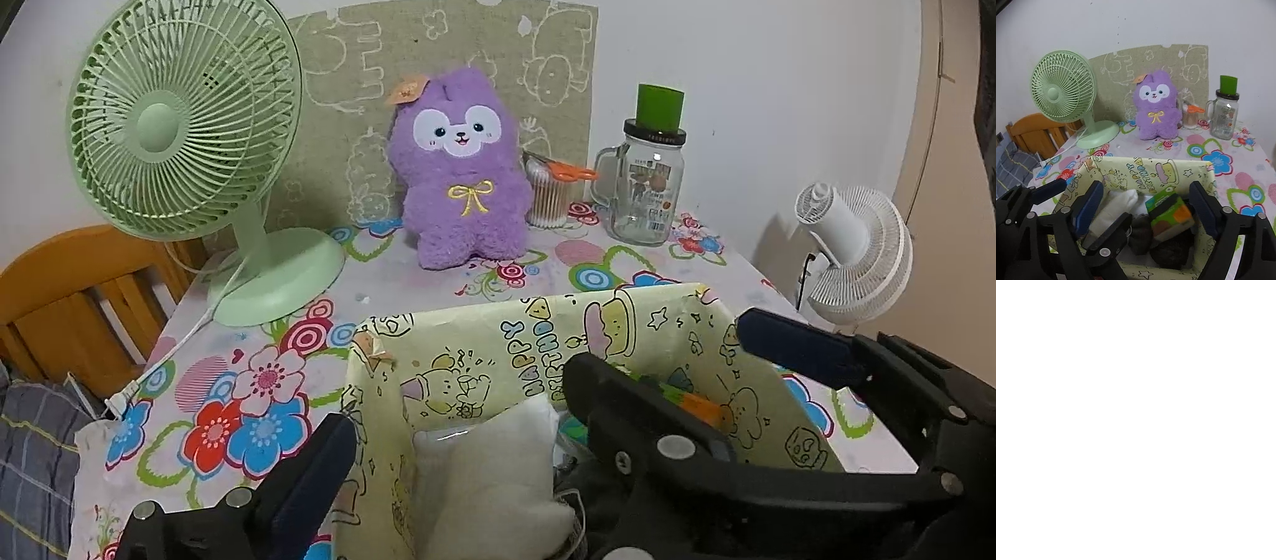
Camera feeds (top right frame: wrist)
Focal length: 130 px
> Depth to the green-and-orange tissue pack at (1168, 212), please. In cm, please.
14.5cm
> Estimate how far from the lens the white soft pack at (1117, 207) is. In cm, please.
15.8cm
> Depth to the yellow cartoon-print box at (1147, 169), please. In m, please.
0.190m
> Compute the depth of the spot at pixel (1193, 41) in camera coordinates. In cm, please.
31.3cm
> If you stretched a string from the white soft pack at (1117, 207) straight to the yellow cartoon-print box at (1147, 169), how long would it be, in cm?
6.9cm
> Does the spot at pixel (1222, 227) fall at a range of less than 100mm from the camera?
yes
